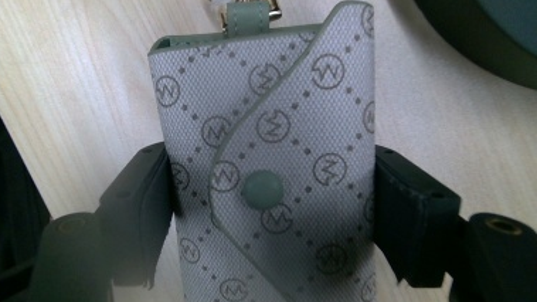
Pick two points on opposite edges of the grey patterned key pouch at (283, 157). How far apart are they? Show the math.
Physical size ≈ 5.3 cm
Opposite edges: (171, 159), (373, 157)
Size in the image = √((373 - 171)² + (159 - 157)²) = 202 px
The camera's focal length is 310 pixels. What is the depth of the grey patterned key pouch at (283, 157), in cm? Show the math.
Depth = focal length × physical size / size in the image = 310 × 5.3 / 202 = 8.1 cm
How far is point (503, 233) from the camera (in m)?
0.06
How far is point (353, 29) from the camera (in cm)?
7.0
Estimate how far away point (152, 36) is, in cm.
12.9
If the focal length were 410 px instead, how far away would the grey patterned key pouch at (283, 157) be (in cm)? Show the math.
Depth = focal length × physical size / size in the image = 410 × 5.3 / 202 = 10.8 cm
